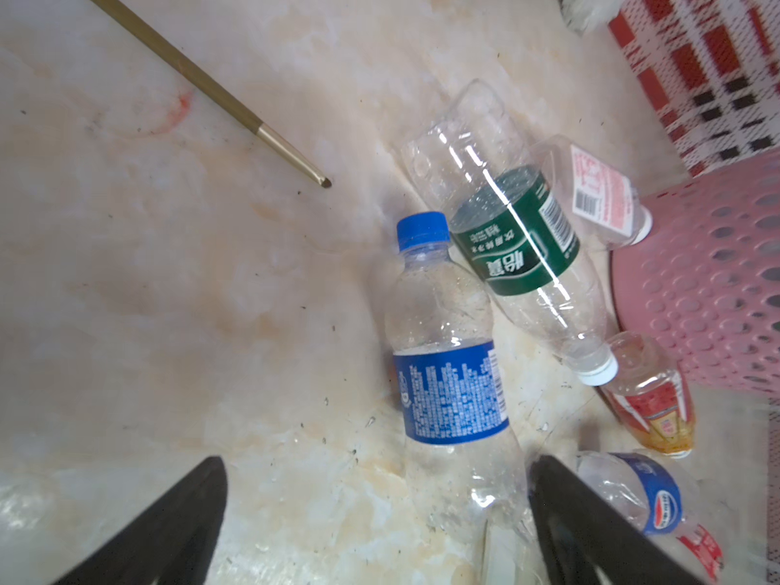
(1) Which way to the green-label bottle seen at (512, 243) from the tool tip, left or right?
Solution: Right
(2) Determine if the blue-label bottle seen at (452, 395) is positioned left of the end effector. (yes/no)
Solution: No
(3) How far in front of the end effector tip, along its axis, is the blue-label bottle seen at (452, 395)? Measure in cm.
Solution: About 5.8 centimeters
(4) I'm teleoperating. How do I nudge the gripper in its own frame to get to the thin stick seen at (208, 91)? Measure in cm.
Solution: 8.3 centimeters left, 9.6 centimeters up, 12.3 centimeters forward
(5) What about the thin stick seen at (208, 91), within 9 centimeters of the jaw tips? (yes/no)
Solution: No
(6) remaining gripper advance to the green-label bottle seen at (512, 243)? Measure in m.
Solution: About 0.126 meters
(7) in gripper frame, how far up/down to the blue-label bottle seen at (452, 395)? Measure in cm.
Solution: 2.6 centimeters down
